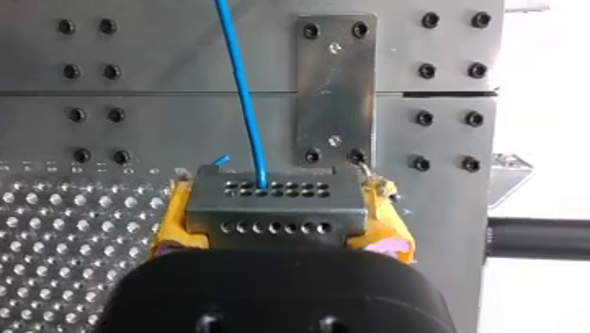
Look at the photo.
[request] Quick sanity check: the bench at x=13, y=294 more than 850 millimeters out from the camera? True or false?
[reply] False.
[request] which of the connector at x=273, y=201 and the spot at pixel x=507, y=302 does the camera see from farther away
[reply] The spot at pixel x=507, y=302.
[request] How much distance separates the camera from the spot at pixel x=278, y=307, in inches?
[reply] Around 3 inches.
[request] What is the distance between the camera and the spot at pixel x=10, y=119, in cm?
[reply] Around 36 centimeters.
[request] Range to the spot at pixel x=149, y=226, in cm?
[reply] Around 37 centimeters.
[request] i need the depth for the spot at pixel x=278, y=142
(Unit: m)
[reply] Around 0.35 meters.
